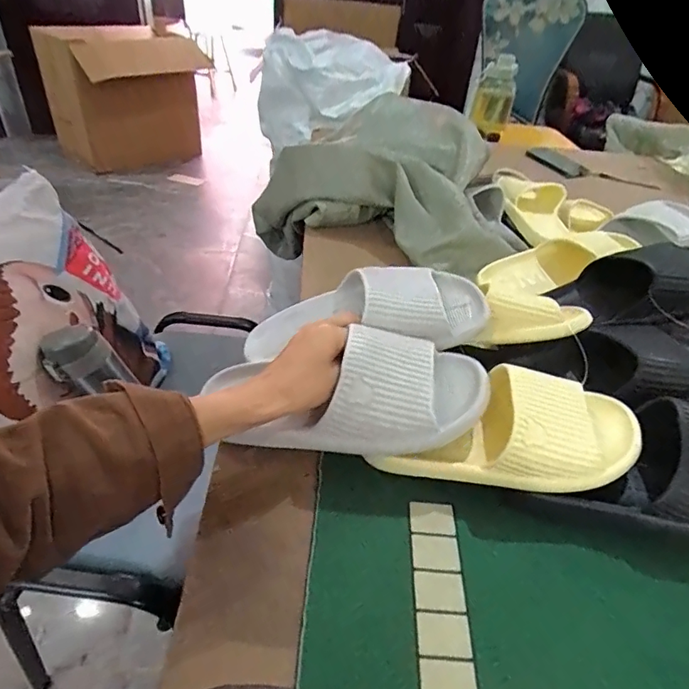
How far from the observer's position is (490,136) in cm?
141.3

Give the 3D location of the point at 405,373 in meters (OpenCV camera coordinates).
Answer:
(0.053, 0.025, 0.424)

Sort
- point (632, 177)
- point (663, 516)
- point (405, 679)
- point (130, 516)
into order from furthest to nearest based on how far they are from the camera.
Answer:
point (632, 177), point (663, 516), point (130, 516), point (405, 679)

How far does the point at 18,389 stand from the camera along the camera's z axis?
1.868 feet

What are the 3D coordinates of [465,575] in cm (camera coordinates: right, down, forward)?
(9.8, 18.8, 39.3)

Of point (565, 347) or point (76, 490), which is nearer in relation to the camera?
point (76, 490)

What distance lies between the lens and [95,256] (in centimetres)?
75.4

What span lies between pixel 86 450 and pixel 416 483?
0.893ft

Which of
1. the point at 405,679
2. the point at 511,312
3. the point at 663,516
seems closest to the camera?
the point at 405,679

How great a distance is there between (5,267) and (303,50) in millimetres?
1108

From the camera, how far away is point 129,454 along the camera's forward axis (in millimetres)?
340

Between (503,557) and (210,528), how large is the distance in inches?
9.77

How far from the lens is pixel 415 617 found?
0.362m

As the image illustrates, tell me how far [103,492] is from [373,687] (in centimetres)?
22.7

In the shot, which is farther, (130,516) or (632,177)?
(632,177)

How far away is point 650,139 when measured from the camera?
1481 mm

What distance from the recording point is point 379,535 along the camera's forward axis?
408 millimetres

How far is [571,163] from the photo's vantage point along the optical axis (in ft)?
4.343

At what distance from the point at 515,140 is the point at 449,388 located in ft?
4.070

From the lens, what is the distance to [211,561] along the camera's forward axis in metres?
0.385

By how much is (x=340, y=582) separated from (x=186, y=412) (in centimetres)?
17.6

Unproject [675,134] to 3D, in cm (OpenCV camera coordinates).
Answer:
(99.1, -62.8, 144.8)

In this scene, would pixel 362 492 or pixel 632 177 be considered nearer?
pixel 362 492
